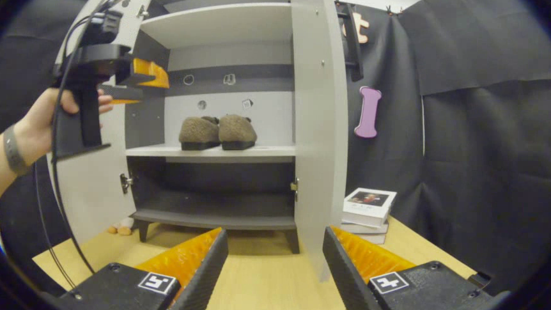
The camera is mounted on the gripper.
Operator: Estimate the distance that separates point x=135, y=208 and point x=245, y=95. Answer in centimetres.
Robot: approximately 57.2 centimetres
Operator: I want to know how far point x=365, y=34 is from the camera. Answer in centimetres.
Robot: approximately 91.8 centimetres
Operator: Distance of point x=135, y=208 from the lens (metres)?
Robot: approximately 0.483 metres
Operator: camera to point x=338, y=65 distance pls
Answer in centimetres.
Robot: approximately 19.6 centimetres
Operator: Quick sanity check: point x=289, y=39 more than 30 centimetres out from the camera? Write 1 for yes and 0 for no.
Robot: 1
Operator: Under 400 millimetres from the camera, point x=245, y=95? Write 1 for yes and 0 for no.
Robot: 0
